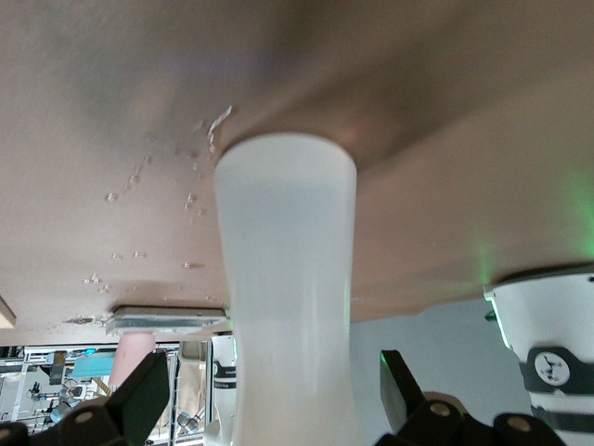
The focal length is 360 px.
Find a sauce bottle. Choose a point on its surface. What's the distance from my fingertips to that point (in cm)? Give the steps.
Where the fingertips would meet: at (275, 355), depth ~ 16.4 cm
Sauce bottle: at (287, 296), depth ~ 15.1 cm
Ahead = object depth - fingertip depth = 15.1 - 16.4 = -1.3 cm
Right of the fingertips ~ 0.6 cm
Down from the fingertips ~ -2.9 cm
Total distance = sqrt(ahead**2 + right**2 + down**2) = sqrt((-1.3)**2 + 0.6**2 + (-2.9)**2) = 3.2 cm
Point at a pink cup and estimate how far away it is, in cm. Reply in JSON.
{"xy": [133, 357], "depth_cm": 59.7}
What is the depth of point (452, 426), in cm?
9.7
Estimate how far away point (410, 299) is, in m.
0.71
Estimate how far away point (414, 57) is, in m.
0.12
